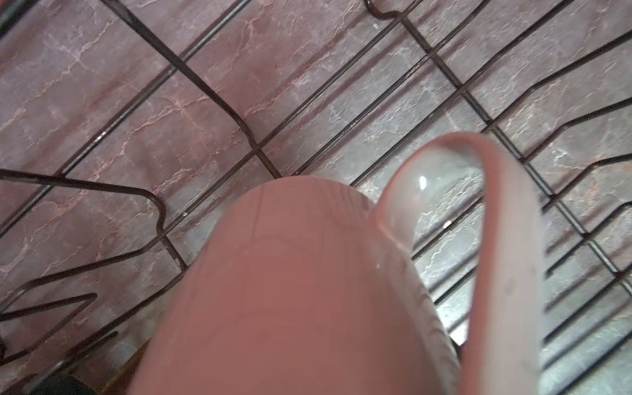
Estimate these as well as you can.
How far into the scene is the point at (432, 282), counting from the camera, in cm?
Around 19.1 cm

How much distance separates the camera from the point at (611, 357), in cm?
Around 19.2 cm

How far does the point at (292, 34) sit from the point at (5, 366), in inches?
Around 11.5 in

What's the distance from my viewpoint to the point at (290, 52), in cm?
Around 18.6 cm

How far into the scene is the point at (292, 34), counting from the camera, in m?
Around 0.186 m

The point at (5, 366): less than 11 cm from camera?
Nope

